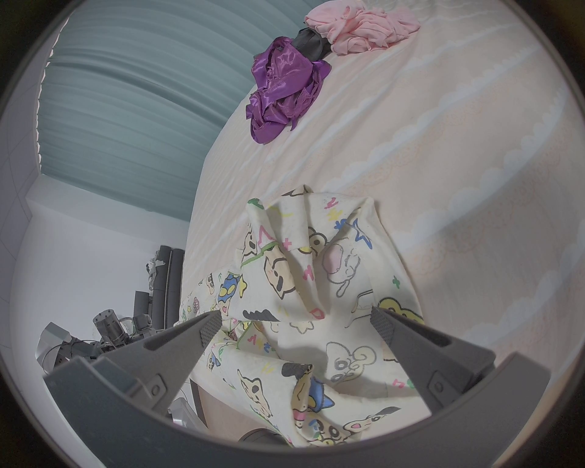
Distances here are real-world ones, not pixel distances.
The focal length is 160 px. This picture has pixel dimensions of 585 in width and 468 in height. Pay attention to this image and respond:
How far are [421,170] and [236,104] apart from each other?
5.166 feet

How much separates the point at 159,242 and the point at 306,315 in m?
2.460

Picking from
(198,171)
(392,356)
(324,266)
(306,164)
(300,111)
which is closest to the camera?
(392,356)

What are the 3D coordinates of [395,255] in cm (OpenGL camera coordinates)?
(6.6, -1.4, -9.1)

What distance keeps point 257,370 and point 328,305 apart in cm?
7.6

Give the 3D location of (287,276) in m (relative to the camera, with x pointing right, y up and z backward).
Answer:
(-0.003, -0.028, -0.104)

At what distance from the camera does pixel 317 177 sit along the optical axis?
0.555 ft

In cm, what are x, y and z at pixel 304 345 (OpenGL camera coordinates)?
(1.1, -9.8, -12.2)

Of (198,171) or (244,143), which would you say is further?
(198,171)

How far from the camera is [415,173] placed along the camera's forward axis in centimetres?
9.5

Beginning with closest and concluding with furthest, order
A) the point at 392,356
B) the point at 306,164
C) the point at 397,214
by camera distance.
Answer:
1. the point at 392,356
2. the point at 397,214
3. the point at 306,164

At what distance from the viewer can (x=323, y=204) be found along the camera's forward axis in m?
0.113

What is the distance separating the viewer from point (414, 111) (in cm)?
9.8

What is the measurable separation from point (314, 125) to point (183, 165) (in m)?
1.864

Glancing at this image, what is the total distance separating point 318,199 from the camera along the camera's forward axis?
0.384 ft

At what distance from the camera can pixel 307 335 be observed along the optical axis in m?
0.124

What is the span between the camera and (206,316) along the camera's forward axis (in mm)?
77

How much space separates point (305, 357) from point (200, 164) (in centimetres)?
194.7

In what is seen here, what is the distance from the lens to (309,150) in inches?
7.64

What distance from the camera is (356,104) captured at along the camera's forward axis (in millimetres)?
152

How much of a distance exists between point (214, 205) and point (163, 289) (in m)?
1.826

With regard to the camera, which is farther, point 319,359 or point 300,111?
point 300,111

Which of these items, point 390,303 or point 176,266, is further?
point 176,266
